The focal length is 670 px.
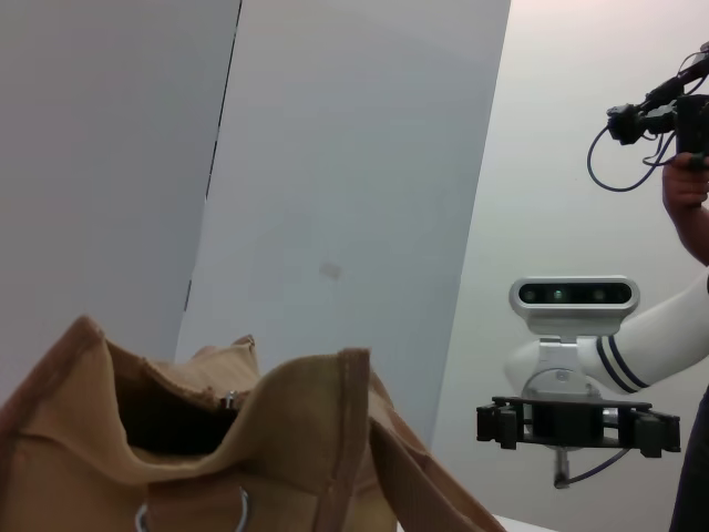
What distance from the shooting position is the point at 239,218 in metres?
0.961

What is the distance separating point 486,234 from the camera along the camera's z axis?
52.08 inches

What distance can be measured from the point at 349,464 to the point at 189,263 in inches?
30.02

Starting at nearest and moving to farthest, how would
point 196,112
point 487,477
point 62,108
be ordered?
1. point 62,108
2. point 196,112
3. point 487,477

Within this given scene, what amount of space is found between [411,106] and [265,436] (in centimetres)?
88.0

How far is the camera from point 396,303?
1.061m

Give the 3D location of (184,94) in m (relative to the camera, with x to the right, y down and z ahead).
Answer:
(-0.211, -0.226, 0.879)

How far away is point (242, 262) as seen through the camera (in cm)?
96.7

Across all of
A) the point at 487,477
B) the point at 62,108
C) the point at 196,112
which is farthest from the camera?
the point at 487,477

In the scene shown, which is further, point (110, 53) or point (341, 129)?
point (341, 129)

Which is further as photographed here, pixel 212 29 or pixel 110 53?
pixel 212 29

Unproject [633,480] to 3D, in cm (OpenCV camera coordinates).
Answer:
(51.2, 37.9, 122.1)

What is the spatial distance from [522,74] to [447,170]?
398 mm

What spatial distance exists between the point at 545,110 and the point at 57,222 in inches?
37.58

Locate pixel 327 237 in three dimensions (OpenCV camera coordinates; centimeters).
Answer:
(-3.0, -4.7, 101.1)

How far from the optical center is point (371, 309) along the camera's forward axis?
1046 millimetres

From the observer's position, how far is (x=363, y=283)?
1.038 meters

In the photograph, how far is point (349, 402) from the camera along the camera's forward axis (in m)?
0.231

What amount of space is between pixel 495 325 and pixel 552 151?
35.0 cm

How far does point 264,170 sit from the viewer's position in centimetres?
97.0

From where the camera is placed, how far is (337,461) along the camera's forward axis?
0.754ft

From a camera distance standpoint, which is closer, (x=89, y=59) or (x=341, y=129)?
(x=89, y=59)

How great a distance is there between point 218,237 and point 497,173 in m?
0.629
